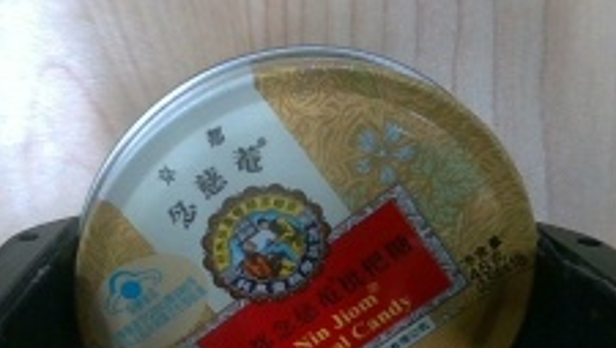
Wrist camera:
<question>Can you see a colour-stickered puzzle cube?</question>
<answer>No</answer>
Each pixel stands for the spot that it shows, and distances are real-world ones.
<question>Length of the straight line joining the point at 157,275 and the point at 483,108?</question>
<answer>9.9 centimeters</answer>
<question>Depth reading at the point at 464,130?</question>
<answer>8.3 centimeters</answer>
